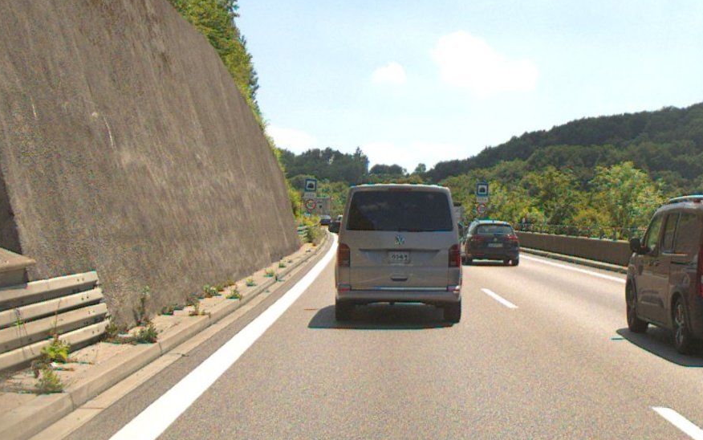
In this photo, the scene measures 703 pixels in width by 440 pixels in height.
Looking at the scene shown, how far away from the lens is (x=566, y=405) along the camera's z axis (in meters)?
10.8

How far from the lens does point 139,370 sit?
1282 centimetres

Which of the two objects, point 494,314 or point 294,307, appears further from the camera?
point 294,307

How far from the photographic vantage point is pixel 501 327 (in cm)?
1827

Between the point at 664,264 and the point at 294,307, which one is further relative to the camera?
the point at 294,307

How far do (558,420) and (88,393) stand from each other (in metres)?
3.83

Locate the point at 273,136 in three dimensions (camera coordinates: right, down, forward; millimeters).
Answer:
(-2971, -3017, 49582)

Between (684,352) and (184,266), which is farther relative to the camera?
(184,266)

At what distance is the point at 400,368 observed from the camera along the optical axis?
13.4m

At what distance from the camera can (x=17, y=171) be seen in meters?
13.0

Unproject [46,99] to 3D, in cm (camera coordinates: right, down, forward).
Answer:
(-347, -131, 1502)

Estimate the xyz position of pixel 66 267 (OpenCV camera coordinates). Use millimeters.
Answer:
(-2974, 478, 13758)

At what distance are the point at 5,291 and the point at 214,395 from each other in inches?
76.9

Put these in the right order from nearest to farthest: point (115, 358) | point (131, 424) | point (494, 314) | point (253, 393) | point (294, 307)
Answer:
point (131, 424)
point (253, 393)
point (115, 358)
point (494, 314)
point (294, 307)

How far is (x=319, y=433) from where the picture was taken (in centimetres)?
926

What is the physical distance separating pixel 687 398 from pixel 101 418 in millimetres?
5011

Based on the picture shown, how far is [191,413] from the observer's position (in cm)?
1017

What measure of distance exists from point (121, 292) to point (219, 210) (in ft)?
38.7

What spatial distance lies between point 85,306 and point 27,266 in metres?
2.33

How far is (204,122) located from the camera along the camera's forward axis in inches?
1162

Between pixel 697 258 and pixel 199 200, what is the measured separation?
12.4 m

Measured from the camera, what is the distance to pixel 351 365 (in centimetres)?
1363

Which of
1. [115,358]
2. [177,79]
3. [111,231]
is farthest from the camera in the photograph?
[177,79]
